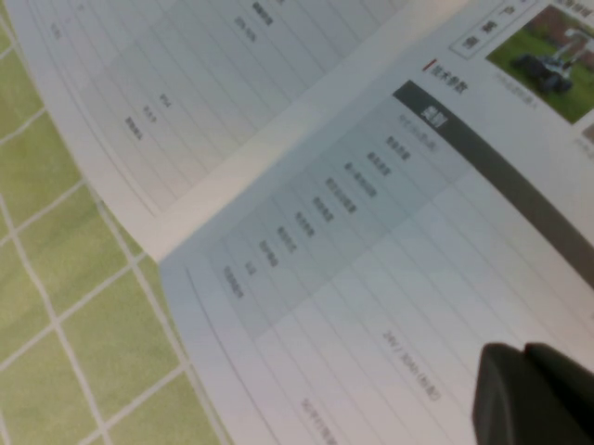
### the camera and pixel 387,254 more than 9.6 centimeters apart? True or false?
True.

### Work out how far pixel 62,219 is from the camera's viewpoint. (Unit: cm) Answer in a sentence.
From the viewpoint of this photo, pixel 62,219 is 24.1 centimeters away.

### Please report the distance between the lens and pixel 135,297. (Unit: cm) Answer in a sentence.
The camera is separated from pixel 135,297 by 21.8 centimeters.

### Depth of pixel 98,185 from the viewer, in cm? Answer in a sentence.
From the viewpoint of this photo, pixel 98,185 is 23.5 centimeters away.

